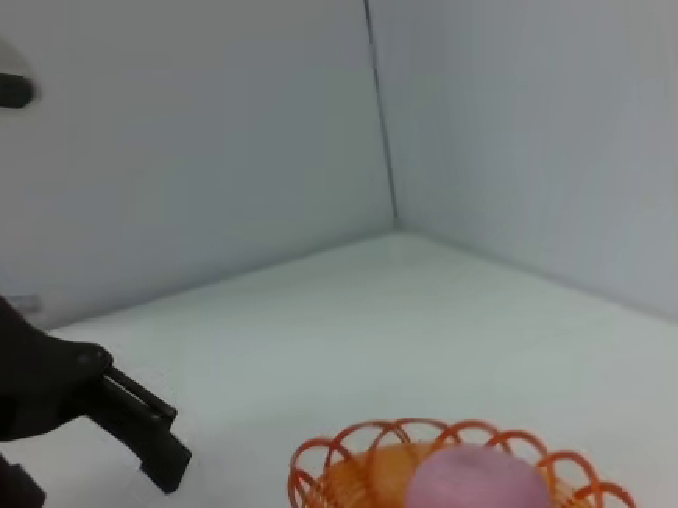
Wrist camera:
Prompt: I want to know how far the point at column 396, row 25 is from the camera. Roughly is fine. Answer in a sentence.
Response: It's about 36 inches away.

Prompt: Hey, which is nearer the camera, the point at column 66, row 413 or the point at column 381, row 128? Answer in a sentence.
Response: The point at column 66, row 413 is in front.

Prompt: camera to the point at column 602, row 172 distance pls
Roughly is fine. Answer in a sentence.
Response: It's roughly 27 inches from the lens.

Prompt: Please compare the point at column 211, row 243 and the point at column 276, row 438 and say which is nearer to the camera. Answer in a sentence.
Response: Pretty sure it's the point at column 276, row 438.

